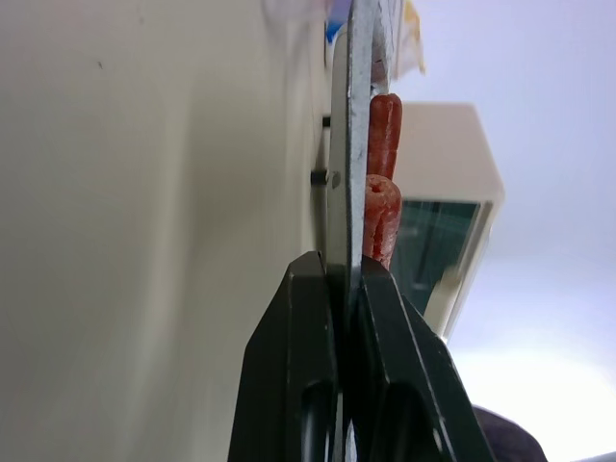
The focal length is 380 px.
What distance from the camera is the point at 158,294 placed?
10.1cm

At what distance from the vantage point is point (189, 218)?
0.116m

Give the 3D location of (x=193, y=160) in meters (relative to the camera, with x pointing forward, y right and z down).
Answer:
(0.118, -0.035, -0.023)

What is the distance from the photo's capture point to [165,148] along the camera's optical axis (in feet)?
0.340

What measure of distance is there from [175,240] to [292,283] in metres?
0.053

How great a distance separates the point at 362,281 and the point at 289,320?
0.62 inches

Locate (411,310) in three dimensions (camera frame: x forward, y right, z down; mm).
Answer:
(68, 19, 14)

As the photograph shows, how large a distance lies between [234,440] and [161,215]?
0.066 meters

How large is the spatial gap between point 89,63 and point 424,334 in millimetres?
82

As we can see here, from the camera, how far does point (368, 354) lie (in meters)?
0.061

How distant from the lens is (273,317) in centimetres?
6.6

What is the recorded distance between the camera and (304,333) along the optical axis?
0.062 meters

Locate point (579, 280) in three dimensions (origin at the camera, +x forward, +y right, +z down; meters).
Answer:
(0.827, 0.601, 0.107)

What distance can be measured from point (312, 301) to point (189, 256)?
0.062m

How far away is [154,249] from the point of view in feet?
0.325

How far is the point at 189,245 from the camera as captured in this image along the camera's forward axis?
4.56 inches

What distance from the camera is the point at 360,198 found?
0.069 metres
